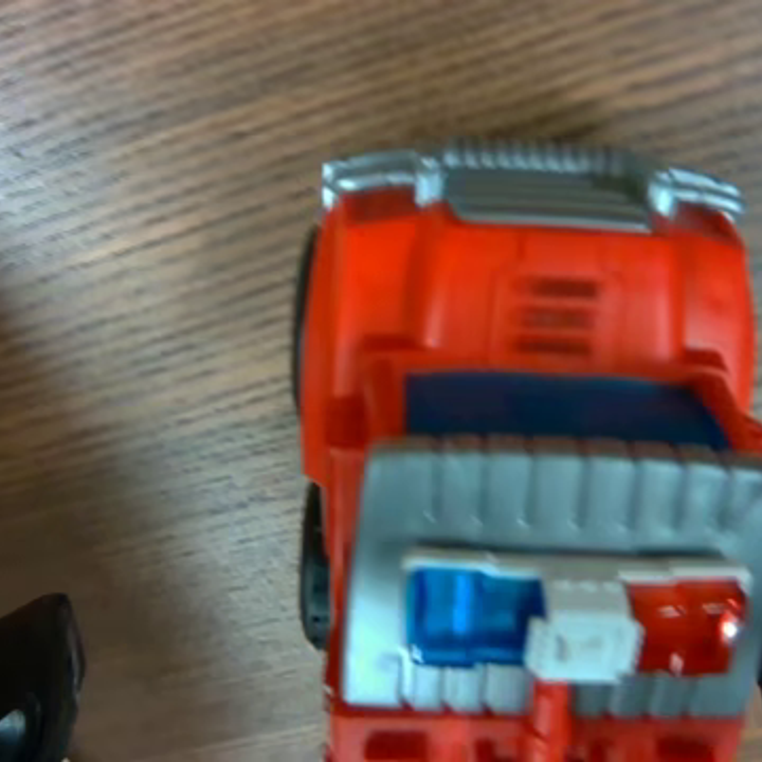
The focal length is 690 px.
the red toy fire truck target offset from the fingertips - Right 0.011 metres, up 0.036 metres, back 0.022 metres
